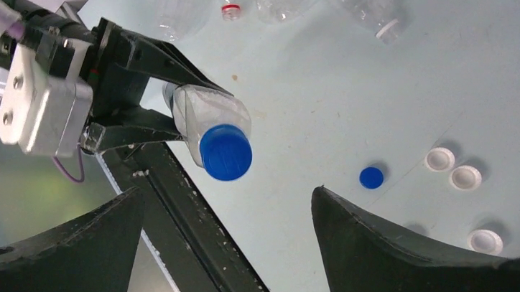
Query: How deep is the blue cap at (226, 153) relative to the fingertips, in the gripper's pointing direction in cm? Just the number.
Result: 3.1
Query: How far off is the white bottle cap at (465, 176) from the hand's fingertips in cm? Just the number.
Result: 37.5
